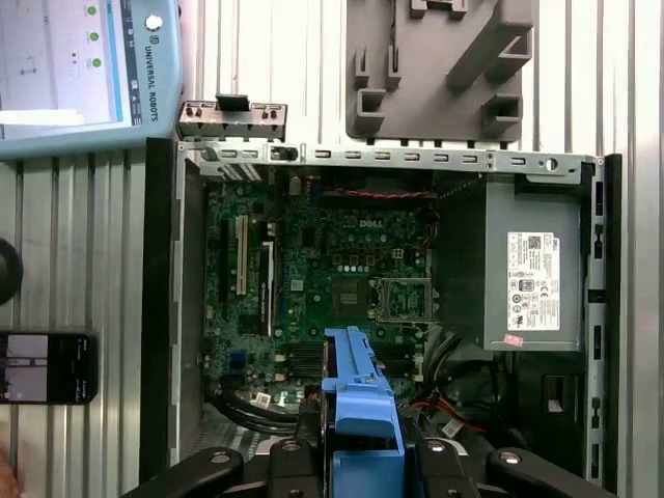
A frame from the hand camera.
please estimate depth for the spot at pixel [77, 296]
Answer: 0.459 m
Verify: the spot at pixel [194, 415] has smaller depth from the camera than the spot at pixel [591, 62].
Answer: Yes
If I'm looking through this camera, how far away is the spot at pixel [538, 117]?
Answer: 0.487 m
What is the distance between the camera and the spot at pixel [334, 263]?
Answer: 0.451 m
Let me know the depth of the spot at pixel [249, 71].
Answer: 0.470 m
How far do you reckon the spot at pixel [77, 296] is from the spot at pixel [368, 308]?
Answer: 0.329 m
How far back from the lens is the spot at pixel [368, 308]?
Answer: 0.457 m
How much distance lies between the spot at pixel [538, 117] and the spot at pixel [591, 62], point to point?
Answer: 0.096 m
